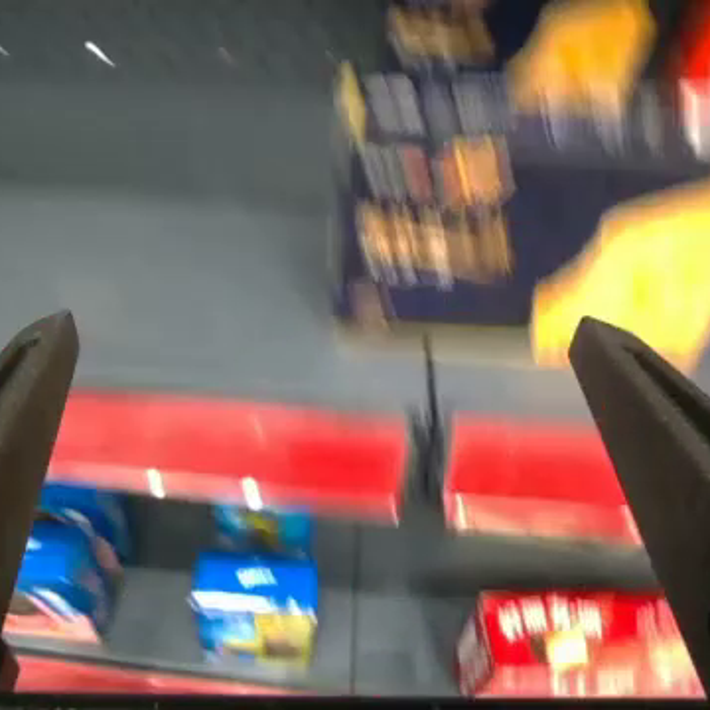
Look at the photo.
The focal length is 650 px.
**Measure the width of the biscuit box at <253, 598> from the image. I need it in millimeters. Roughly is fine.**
Something like 98 millimeters.

